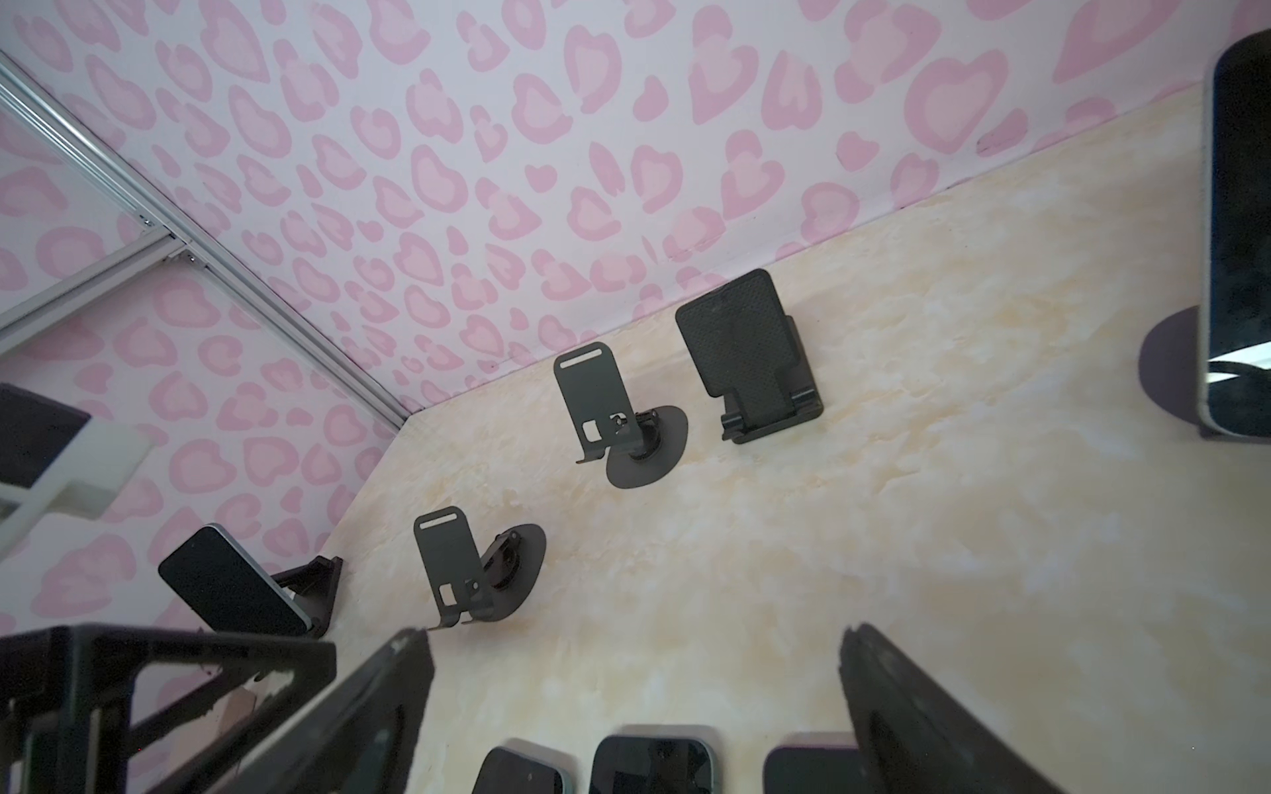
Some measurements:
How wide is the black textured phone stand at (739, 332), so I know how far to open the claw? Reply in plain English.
Around 71 millimetres across.
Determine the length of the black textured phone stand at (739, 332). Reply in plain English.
About 105 millimetres, I think.
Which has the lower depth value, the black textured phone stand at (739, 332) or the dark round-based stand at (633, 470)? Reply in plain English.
Going with the black textured phone stand.
